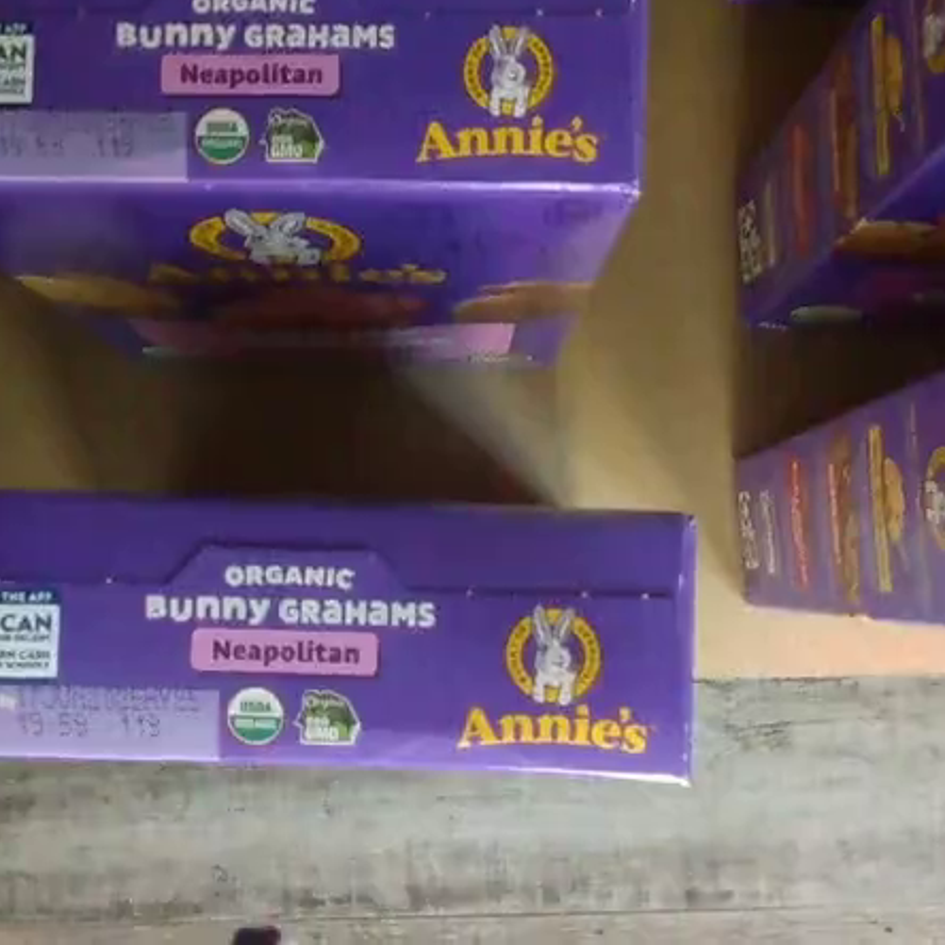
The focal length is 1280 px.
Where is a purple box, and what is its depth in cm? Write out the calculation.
Location: (79, 626)
Opposite edges: (290, 764), (299, 507)
Span in the image = sqrt((299 - 290)**2 + (764 - 507)**2) = 257 px
Real span ~ 4.3 cm
Depth = focal length * real span / span in the image = 1280 * 4.3 / 257 = 21.4 cm
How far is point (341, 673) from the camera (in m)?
0.217
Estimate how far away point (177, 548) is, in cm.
22.0
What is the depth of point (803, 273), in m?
0.348
